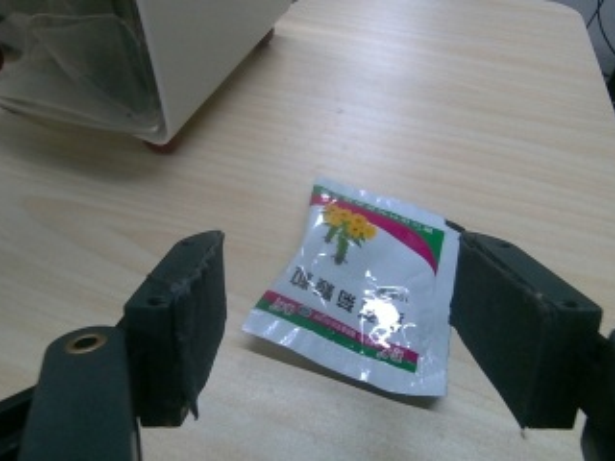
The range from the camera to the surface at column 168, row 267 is 8.0 cm.
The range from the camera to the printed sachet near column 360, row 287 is 15.5 cm.
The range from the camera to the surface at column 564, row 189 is 20.6 cm.
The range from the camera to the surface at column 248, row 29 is 22.5 cm.
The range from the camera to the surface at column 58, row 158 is 19.9 cm.
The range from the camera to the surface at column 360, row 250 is 16.0 cm.
